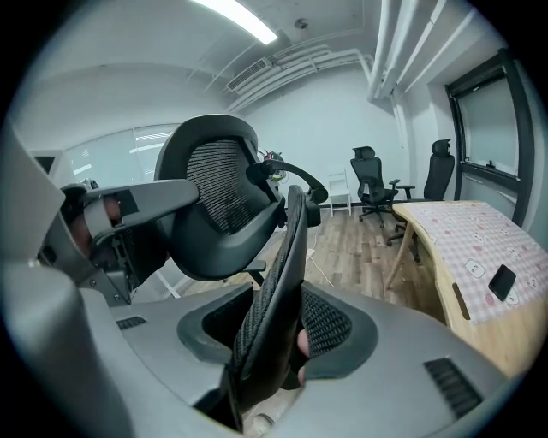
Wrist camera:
what depth is pixel (387, 292) at
Answer:
Estimated at 2.6 feet.
what depth is pixel (309, 127) at
Answer:
Estimated at 6.9 feet.
what depth is pixel (367, 144) at
Answer:
Estimated at 5.8 feet.
what depth is pixel (341, 211) at
Answer:
Estimated at 7.8 feet.
what depth is pixel (271, 146) at
Answer:
Estimated at 8.6 feet.
what depth is pixel (348, 180) at
Answer:
Estimated at 7.3 feet.
In the actual world, pixel (309, 127) is how far from pixel (352, 112)?
Answer:
Straight line: 2.7 feet.
